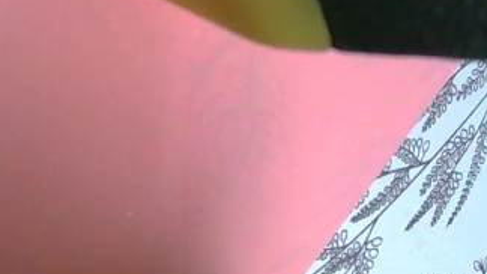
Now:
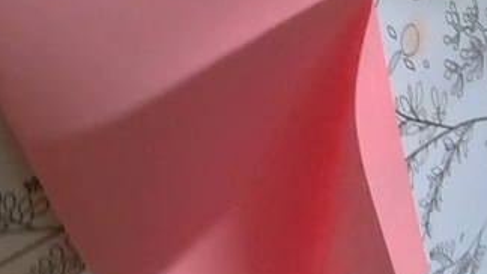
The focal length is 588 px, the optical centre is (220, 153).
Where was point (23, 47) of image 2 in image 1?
out of view
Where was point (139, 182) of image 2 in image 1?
out of view
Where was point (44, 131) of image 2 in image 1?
out of view
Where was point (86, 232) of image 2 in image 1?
out of view
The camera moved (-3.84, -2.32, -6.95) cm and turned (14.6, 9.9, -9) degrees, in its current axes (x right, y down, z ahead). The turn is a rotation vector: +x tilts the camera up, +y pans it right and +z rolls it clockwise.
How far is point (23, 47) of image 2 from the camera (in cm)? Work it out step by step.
Same point in image 1: out of view, so can't triangulate
Depth ≈ 9.0 cm
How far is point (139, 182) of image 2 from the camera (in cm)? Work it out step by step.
Same point in image 1: out of view, so can't triangulate
Depth ≈ 10.7 cm
